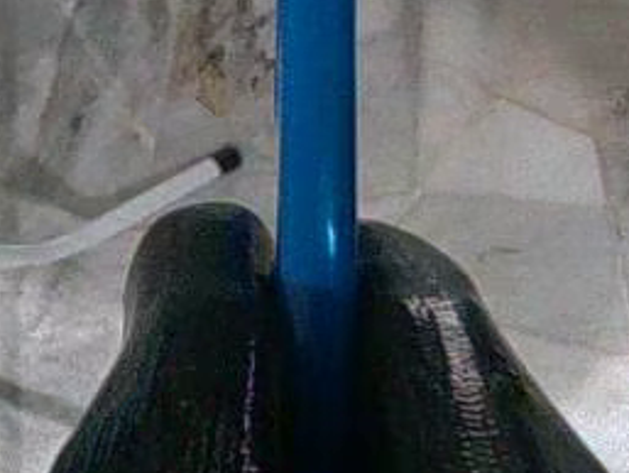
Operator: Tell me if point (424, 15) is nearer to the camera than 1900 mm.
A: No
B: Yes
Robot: B: Yes
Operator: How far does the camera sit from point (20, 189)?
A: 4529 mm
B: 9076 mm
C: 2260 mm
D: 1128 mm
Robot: D: 1128 mm
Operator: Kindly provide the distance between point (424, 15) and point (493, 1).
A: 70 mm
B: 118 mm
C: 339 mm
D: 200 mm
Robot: A: 70 mm
